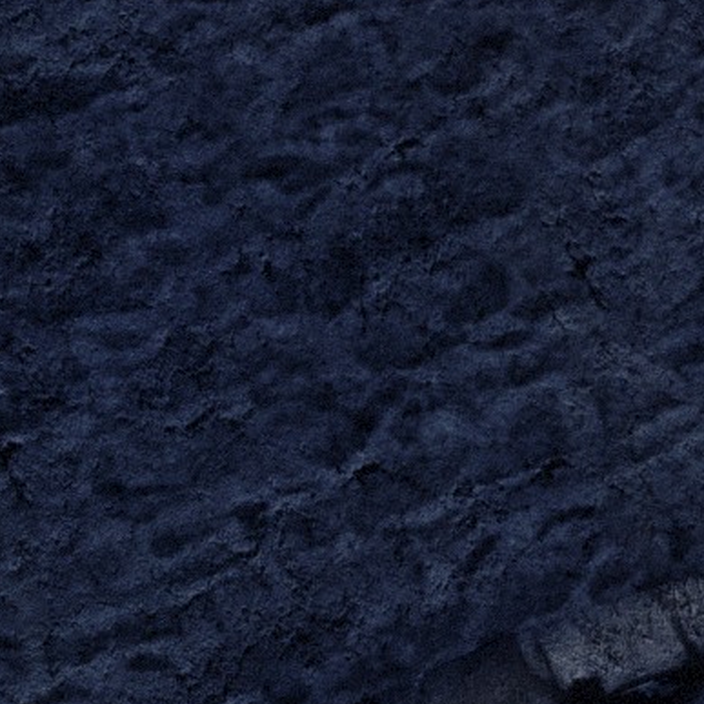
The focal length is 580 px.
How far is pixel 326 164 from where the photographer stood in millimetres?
1854

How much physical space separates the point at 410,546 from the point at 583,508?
573 mm

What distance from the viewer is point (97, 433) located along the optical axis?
184 cm

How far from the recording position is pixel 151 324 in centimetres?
184

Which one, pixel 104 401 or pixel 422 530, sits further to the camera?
pixel 422 530

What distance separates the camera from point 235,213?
6.04 ft

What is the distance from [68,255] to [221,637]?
1258 millimetres

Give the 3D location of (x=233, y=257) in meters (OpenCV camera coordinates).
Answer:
(-0.38, -0.31, 1.85)

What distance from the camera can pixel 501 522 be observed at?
6.48ft

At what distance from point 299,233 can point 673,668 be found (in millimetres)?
1748

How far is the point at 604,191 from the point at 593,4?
2.10 ft

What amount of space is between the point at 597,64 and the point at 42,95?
1814 millimetres

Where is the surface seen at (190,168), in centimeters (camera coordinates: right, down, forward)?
(-52, -60, 182)

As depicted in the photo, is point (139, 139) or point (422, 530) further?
point (422, 530)

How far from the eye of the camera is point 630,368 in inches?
75.2

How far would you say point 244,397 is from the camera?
6.17 feet

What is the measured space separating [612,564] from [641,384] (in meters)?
0.59

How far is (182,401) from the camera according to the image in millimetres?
1862

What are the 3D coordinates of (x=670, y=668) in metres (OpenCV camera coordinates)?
(0.96, 0.93, 1.89)

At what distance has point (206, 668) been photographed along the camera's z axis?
1.93 metres
